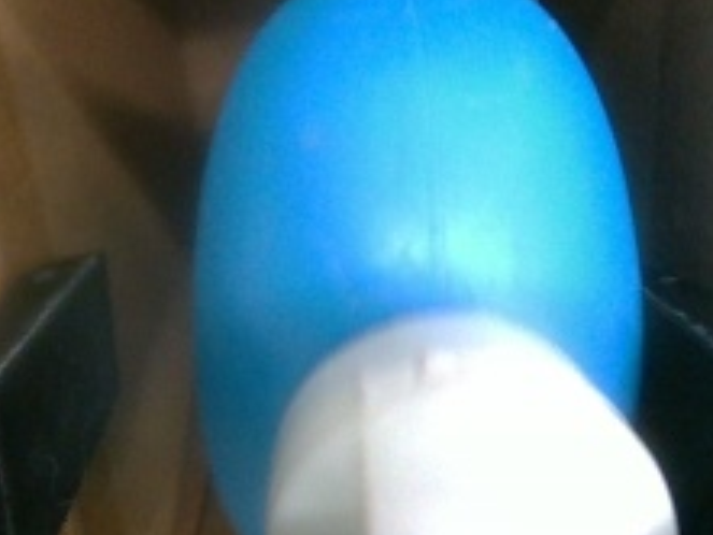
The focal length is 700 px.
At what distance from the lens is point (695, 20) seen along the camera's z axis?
9.9 centimetres

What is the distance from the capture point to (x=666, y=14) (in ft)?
0.349

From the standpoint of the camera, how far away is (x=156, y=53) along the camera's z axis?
0.188 metres

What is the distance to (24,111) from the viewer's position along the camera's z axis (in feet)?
0.330

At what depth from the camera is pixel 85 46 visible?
131mm
